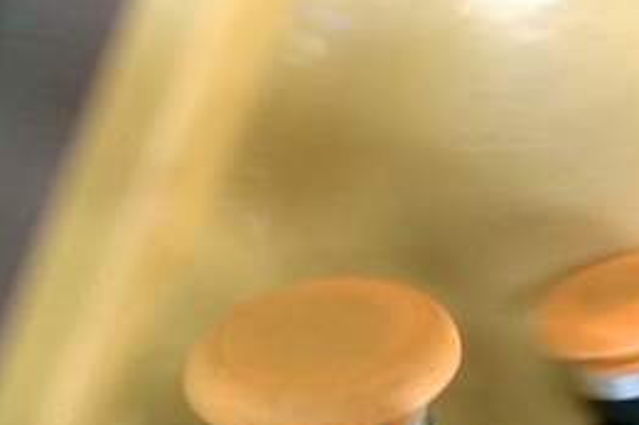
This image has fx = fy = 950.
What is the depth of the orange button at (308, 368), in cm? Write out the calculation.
Real size: about 3.9 cm
Edge pixels: (188, 368), (455, 368)
Apparent size = 455 - 188 = 267 px
Distance = focal length * real size / apparent size = 950 * 3.9 / 267 = 13.9 cm
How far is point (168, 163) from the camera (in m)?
0.187
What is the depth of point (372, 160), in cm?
20.6
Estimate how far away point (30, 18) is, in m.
0.195
